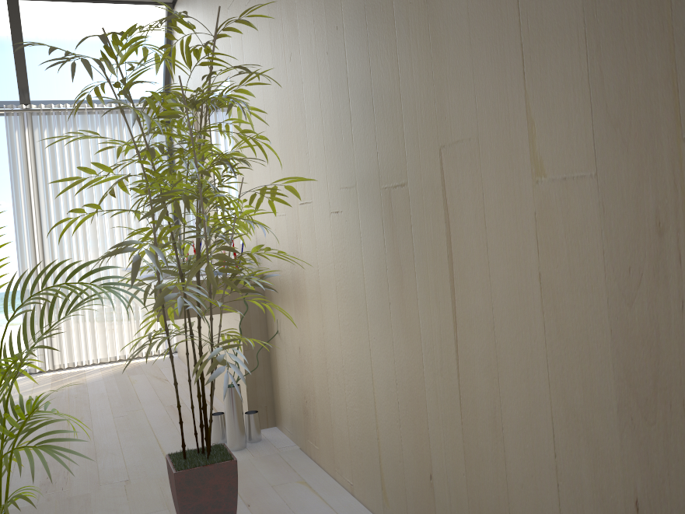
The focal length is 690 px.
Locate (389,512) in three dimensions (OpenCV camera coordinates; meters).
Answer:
(0.15, 0.82, 2.26)

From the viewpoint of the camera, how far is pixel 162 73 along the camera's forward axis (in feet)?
50.3

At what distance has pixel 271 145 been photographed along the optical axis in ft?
10.2

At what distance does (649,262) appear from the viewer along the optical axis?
1.14 meters

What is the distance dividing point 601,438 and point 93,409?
3.53 metres

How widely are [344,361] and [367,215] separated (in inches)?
23.8

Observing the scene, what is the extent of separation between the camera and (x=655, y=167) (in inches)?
43.6

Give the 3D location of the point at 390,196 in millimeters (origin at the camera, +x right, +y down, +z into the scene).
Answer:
(142, -179, 2020)

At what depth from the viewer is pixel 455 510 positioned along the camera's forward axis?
1.85 metres

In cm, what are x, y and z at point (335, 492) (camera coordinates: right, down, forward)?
(-3, 87, 260)

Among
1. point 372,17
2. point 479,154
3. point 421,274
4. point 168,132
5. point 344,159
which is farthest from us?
point 344,159

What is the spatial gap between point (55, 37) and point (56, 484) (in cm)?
1412

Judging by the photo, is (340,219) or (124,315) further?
(124,315)

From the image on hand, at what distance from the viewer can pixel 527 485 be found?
60.3 inches

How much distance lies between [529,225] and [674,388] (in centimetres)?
44

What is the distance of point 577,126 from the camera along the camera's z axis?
1.26 meters

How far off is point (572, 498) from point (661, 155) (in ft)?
2.34

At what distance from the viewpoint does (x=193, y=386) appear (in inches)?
179

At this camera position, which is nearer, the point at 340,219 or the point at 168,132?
the point at 168,132

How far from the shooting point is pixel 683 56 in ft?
3.39

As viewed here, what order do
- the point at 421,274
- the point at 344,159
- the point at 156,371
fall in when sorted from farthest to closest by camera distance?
1. the point at 156,371
2. the point at 344,159
3. the point at 421,274

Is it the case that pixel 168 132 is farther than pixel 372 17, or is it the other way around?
pixel 168 132

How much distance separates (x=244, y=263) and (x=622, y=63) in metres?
1.36
